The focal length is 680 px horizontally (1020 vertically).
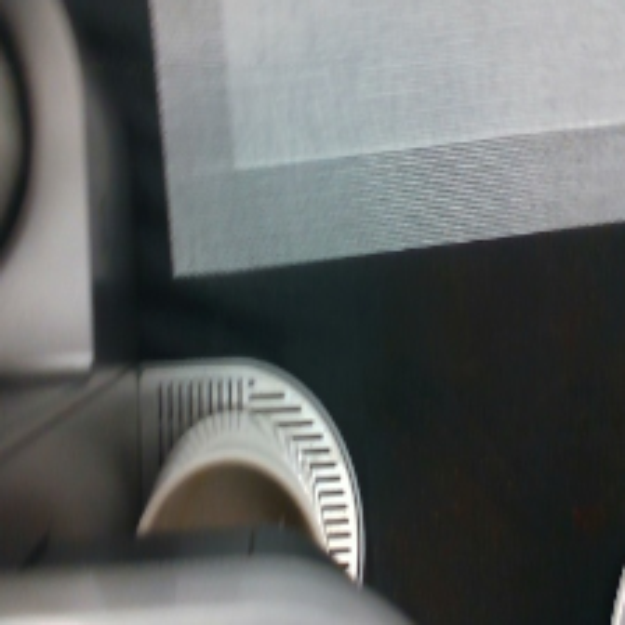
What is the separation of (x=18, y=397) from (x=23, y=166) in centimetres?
6.7

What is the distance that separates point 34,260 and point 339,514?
202mm

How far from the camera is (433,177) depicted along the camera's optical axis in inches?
17.01

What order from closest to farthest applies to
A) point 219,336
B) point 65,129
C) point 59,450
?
point 59,450, point 65,129, point 219,336

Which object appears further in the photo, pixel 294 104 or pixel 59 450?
pixel 294 104

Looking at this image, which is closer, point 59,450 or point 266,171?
point 59,450

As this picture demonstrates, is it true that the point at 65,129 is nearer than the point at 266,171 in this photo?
Yes

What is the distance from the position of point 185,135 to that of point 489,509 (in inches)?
9.66

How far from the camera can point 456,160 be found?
43.3 cm

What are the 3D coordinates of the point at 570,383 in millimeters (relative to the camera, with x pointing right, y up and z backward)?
(159, -30, -443)

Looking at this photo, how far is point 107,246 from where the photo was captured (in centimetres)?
31.9

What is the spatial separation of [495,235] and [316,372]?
128 millimetres

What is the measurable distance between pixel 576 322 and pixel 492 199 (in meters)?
0.076

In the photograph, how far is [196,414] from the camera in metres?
0.396

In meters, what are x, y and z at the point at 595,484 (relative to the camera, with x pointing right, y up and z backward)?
(0.176, -0.073, -0.446)

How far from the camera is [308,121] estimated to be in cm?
42.3

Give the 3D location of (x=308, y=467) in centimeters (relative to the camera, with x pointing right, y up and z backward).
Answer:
(-0.8, -6.0, -39.7)

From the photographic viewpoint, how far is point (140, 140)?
16.15 inches

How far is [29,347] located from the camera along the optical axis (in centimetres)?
27.5

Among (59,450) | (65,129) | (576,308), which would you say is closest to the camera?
(59,450)

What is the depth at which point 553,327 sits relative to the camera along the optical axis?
44.1cm

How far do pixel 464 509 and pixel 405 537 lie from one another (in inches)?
1.55

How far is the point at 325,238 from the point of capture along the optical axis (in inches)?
16.72
